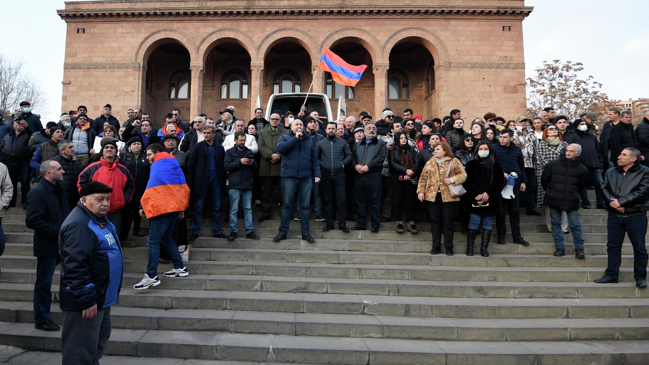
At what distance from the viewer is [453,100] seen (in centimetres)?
2116

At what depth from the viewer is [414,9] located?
21.6 m

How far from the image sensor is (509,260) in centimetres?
653

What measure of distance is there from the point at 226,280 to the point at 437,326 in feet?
10.5

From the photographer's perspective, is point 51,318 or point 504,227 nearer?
point 51,318

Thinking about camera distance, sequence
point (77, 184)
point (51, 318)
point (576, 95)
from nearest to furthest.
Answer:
point (51, 318)
point (77, 184)
point (576, 95)

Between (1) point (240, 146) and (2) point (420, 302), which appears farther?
(1) point (240, 146)

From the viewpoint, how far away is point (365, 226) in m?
7.61

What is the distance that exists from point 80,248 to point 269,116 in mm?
7432

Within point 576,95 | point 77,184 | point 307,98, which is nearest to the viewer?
point 77,184

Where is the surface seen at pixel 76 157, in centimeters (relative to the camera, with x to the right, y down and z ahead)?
(-578, -58, 830)

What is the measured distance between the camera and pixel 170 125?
7785 millimetres

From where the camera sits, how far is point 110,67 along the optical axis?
2142cm

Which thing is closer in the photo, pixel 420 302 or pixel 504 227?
pixel 420 302

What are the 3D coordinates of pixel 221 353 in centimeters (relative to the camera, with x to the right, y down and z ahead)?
(-125, 208, 433)

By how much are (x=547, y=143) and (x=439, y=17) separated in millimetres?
16362

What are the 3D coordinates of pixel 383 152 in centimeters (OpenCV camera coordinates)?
(125, -64, 750)

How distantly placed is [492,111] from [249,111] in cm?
1572

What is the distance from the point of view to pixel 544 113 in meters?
10.0

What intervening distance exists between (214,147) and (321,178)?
2.32 meters

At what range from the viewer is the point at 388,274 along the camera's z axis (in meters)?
6.01

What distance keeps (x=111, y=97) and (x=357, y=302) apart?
2186 centimetres

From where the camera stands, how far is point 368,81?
24.7 metres
